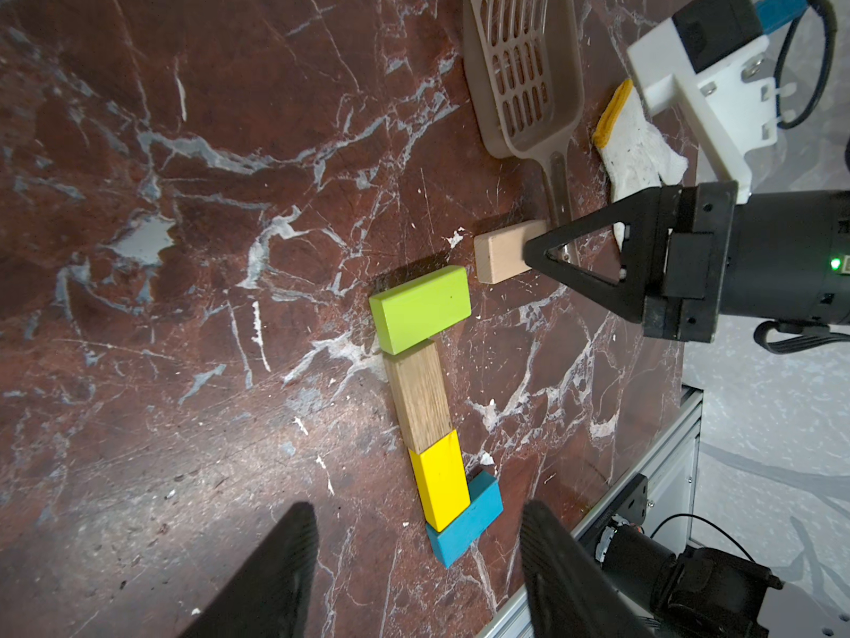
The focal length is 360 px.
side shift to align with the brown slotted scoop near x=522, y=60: Right by 7 cm
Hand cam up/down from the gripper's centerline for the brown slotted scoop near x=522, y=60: Up
